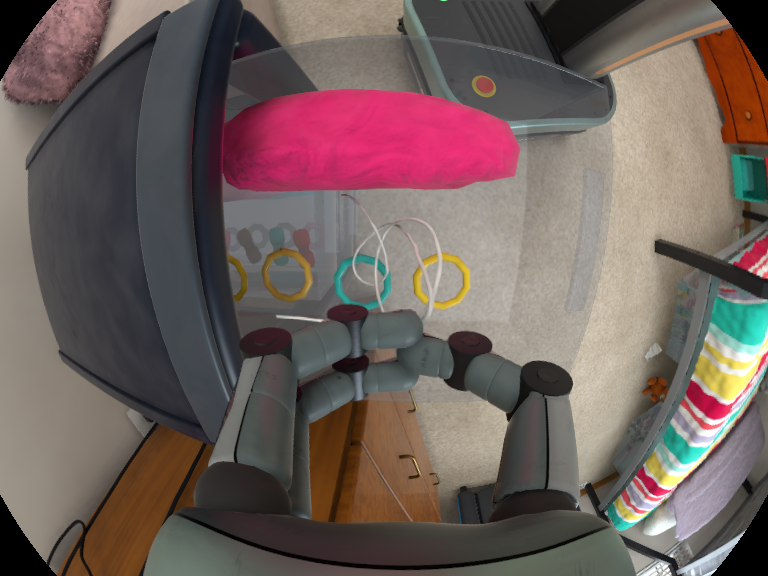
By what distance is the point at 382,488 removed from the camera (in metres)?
0.297

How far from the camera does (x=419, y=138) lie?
0.159 meters

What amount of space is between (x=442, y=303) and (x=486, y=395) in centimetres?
20.8

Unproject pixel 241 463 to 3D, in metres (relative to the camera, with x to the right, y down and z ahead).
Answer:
(-0.026, 0.032, 0.035)

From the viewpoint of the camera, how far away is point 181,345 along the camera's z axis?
12.4 centimetres

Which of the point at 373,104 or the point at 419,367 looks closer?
the point at 419,367

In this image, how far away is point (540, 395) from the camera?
0.066m

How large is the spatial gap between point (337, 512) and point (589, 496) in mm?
2376

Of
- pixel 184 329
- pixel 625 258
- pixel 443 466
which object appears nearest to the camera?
pixel 184 329

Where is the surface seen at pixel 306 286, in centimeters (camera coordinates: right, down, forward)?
(-8.8, -0.2, 28.8)

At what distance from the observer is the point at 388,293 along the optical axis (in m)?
0.287

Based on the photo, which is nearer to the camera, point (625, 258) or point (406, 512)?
point (406, 512)

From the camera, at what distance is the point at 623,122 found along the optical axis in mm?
515

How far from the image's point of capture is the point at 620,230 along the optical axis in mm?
649

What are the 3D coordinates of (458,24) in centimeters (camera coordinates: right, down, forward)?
(14.5, -51.4, 31.2)

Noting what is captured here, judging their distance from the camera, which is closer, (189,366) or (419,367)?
(419,367)

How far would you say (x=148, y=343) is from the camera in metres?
0.136

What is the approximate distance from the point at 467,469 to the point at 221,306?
140.1 cm

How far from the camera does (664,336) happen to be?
0.775 meters

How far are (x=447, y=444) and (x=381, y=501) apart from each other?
86.5cm

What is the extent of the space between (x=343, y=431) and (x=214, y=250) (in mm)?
276

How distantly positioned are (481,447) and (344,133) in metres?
1.279

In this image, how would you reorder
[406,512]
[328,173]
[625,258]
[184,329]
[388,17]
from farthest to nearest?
[625,258] > [388,17] > [406,512] > [328,173] > [184,329]
